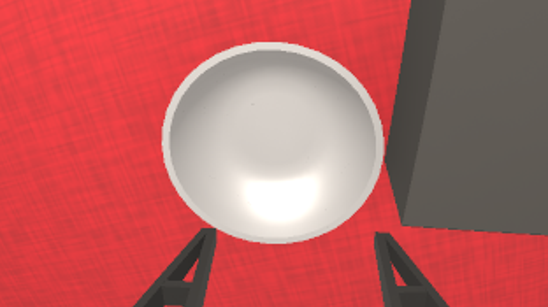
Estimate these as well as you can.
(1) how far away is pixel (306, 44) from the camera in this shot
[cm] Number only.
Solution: 22.0
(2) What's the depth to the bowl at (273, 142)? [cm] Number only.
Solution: 23.5
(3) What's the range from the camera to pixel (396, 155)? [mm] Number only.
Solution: 213
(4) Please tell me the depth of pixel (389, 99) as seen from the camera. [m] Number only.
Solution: 0.227
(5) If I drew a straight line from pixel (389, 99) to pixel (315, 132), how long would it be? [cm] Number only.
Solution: 3.4
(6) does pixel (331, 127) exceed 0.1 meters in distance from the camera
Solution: yep
